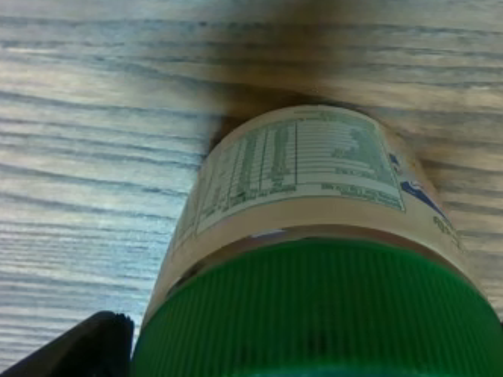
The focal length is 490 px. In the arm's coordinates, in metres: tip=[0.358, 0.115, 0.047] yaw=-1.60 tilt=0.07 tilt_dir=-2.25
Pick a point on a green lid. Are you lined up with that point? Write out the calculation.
Green lid: pixel (326, 336)
Where the gripper would land: (304, 198)
Gap right in the image ≈ 0.001 m
Gap up in the image ≈ 0.022 m, ignoring height (the point only appears below the landing spot because of the viewpoint)
Image right, in the arm's axes = (cos(yaw), sin(yaw)) = (cos(-1.60), sin(-1.60)) = (-0.029, -1.000)
Image up, in the arm's axes = (-sin(yaw), cos(yaw)) = (1.000, -0.029)
Move = gap right * image right + gap up * image up = 0.001 * (-0.029, -1.000) + 0.022 * (1.000, -0.029) = (0.022, -0.002) m
Goal = tip + move = (0.358, 0.115) + (0.022, -0.002) = (0.380, 0.113) m
Length of the move = sqrt(0.022^2 + (-0.002)^2) = 0.022 m
Lined up (within 0.02 m)? 0.022 >= 0.02, so no
